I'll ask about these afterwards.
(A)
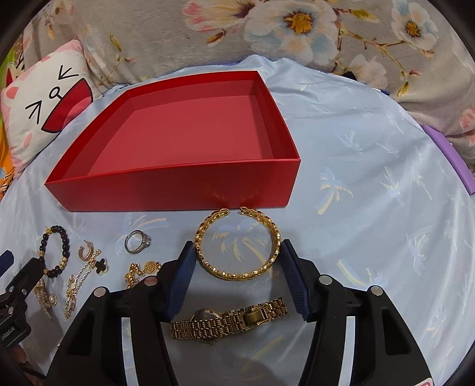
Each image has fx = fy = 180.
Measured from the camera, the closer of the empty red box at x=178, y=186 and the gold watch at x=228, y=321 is the gold watch.
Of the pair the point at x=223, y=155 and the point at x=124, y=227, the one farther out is the point at x=223, y=155.
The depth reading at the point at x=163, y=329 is 89 mm.
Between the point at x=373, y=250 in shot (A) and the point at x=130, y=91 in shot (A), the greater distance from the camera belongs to the point at x=130, y=91 in shot (A).
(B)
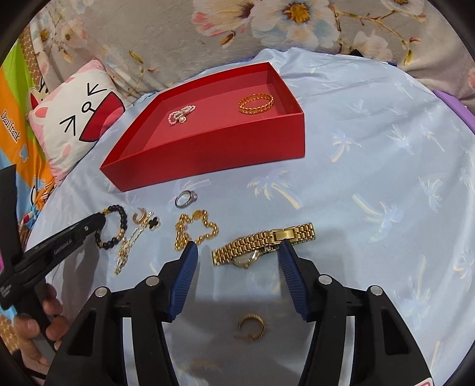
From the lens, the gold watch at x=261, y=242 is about 124 mm away.
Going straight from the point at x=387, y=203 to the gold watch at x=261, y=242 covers 113 mm.
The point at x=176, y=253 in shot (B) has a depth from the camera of 143 mm.
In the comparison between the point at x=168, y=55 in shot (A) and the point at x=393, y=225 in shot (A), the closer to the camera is the point at x=393, y=225 in shot (A).
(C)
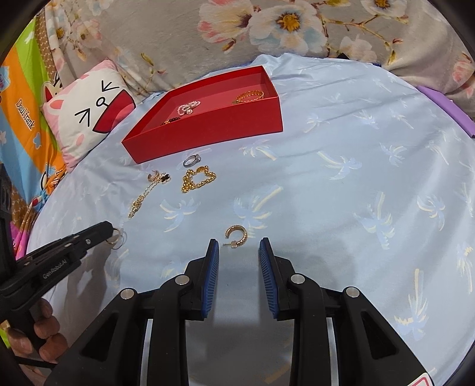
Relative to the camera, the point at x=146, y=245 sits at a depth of 161 mm.
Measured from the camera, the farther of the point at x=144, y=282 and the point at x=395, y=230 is the point at x=144, y=282.
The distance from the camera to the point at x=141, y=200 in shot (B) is 196 mm.
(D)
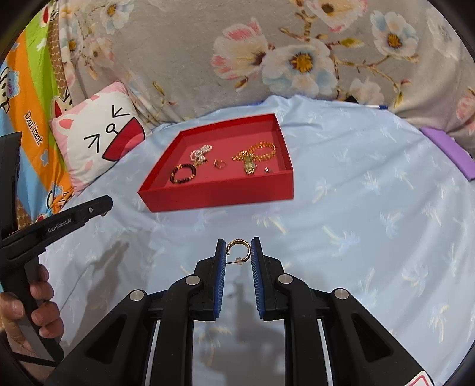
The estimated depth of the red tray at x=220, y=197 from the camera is 262 mm.
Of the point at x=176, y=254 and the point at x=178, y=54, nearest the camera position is the point at x=176, y=254.
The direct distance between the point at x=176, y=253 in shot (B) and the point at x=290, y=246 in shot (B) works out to 93 mm.
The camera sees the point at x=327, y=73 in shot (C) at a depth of 314 mm.
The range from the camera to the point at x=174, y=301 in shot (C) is 63 mm.
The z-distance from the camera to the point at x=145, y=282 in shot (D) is 200 mm.
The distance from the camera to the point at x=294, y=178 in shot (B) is 160 mm.
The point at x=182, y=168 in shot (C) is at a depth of 226 mm.
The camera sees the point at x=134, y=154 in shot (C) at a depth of 257 mm.
